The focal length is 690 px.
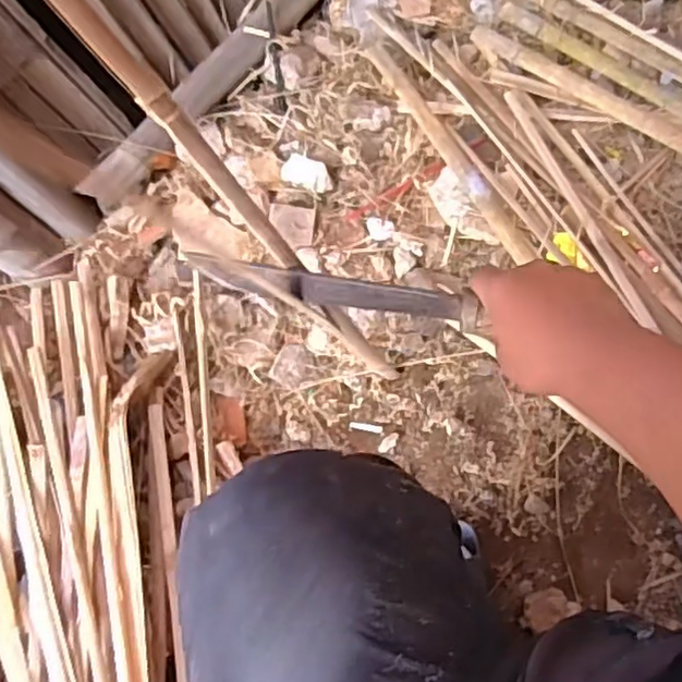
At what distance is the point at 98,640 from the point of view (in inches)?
30.11

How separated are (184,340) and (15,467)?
0.22 m

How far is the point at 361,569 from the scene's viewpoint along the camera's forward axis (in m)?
0.41

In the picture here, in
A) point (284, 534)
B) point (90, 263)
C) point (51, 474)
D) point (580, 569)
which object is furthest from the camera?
point (90, 263)

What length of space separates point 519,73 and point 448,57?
100 millimetres

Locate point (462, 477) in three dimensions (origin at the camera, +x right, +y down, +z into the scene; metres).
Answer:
(0.149, 0.165, 0.807)

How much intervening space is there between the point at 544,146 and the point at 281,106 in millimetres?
349

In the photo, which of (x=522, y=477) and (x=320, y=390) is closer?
(x=522, y=477)

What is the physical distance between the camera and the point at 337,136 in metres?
0.94

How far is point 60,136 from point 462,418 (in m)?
0.57

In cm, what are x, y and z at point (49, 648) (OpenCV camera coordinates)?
(-28.7, 31.9, 77.2)

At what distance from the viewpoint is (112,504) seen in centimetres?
79.8

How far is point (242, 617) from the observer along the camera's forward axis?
401 mm

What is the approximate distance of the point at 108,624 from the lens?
2.517 feet

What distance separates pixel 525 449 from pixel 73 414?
0.52m

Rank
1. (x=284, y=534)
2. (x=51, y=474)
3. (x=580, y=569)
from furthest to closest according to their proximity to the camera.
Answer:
(x=51, y=474)
(x=580, y=569)
(x=284, y=534)

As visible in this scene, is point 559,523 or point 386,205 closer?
point 559,523

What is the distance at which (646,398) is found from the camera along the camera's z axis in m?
0.33

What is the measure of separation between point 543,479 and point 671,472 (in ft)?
1.59

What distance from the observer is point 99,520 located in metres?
0.80

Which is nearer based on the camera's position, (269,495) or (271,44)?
(269,495)

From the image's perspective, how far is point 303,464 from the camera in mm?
444

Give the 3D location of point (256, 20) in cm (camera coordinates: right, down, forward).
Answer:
(-9.7, -41.6, 97.1)
